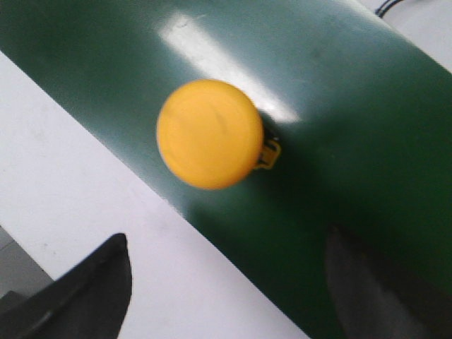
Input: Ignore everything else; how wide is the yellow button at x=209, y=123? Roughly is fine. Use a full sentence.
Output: The span of the yellow button at x=209, y=123 from edge to edge is 0.03 m.
